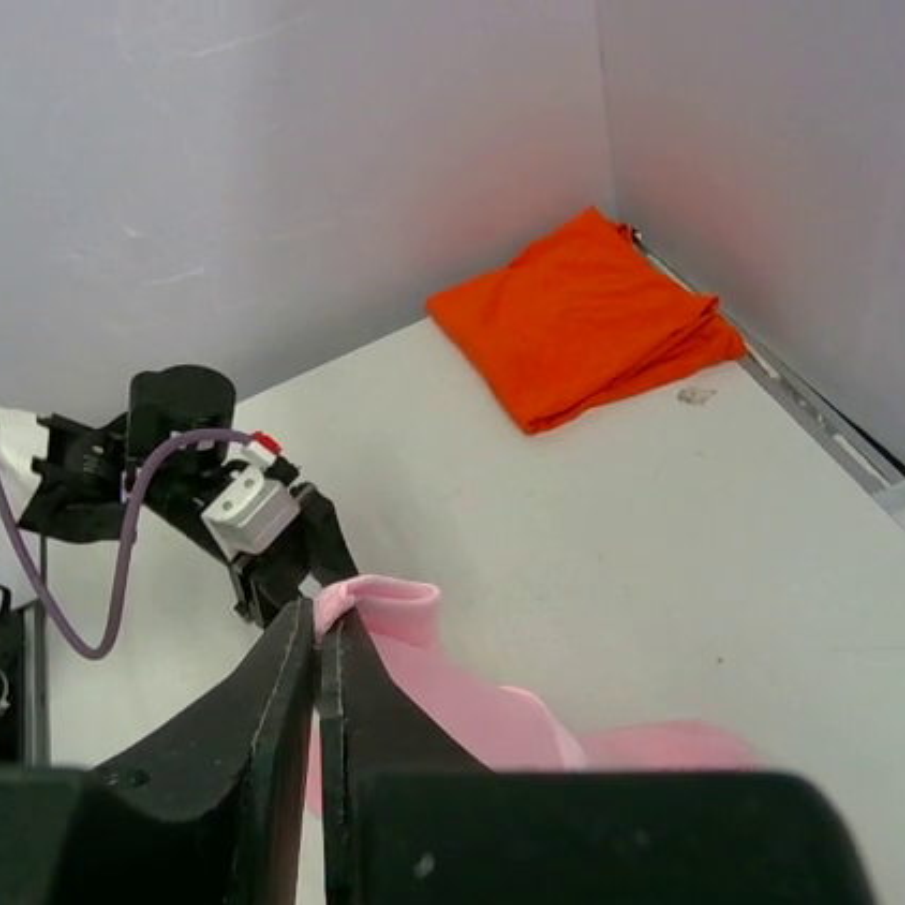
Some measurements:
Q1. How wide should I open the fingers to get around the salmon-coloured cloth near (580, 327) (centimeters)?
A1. roughly 20.2 cm

